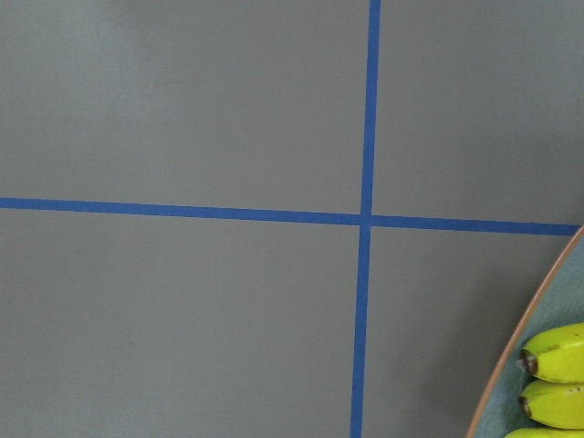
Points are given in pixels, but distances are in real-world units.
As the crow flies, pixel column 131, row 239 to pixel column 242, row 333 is 0.135 m.
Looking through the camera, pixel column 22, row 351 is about 0.394 m away.
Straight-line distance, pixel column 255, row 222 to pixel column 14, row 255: 0.233 m.
